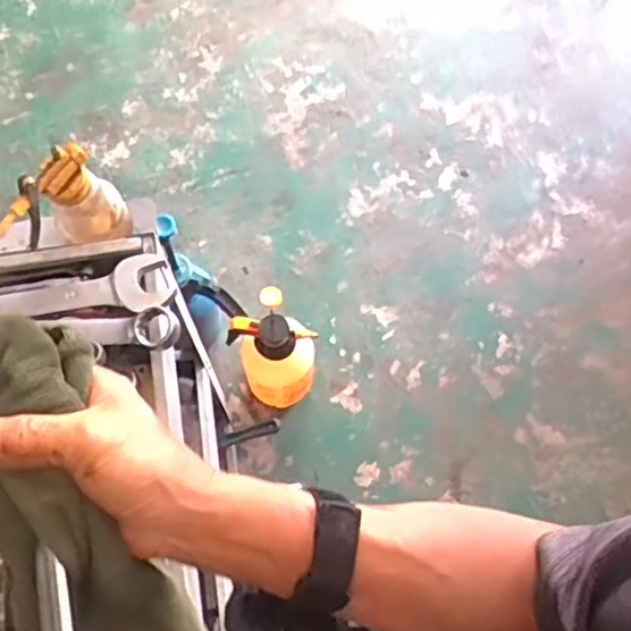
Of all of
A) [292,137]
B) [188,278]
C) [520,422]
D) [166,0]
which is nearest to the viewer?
[188,278]

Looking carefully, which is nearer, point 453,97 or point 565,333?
point 565,333

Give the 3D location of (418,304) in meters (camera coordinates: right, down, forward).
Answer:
(0.211, -0.021, 1.471)

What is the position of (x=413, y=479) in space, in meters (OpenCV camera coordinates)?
(0.195, 0.328, 1.404)

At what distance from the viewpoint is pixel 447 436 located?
1355 millimetres

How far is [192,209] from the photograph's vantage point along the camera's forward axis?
60.96 inches

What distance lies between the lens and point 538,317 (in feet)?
4.73

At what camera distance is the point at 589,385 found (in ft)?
4.54

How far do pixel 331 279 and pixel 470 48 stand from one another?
23.59 inches

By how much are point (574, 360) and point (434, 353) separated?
270mm

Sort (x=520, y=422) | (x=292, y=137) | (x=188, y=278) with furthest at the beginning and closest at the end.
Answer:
1. (x=292, y=137)
2. (x=520, y=422)
3. (x=188, y=278)

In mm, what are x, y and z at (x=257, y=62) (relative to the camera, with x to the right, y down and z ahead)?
(-135, -578, 1628)

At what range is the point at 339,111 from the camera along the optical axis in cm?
158.5

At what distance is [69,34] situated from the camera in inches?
67.80

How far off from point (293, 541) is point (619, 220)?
1.42 meters

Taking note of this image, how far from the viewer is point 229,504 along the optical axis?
33.5 cm

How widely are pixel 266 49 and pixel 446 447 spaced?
3.251 feet

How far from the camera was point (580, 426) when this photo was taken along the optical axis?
1414mm

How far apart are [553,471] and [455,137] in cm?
74.1

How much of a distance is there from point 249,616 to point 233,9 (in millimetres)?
1606

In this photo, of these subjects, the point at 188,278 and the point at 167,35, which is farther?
the point at 167,35

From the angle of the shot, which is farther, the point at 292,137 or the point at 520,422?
the point at 292,137

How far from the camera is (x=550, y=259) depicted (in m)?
1.48
